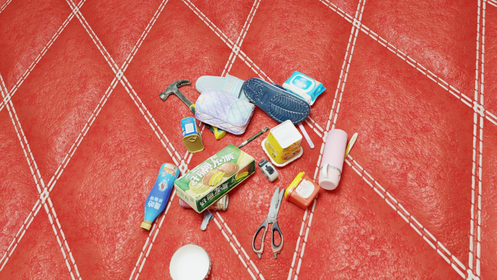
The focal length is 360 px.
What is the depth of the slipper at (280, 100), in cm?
123.8
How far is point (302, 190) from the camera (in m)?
1.032
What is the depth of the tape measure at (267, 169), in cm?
112.9
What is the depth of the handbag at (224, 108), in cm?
124.5
